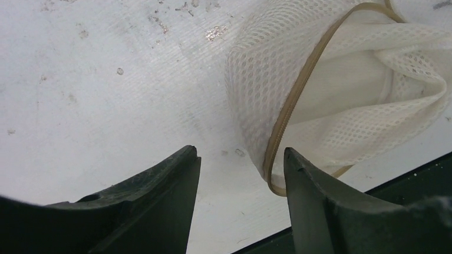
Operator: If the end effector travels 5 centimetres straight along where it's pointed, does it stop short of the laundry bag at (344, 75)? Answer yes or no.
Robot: Yes
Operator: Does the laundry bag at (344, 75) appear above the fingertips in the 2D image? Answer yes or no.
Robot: Yes
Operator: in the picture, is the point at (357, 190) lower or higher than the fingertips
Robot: Lower
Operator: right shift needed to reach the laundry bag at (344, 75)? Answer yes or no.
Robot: Yes
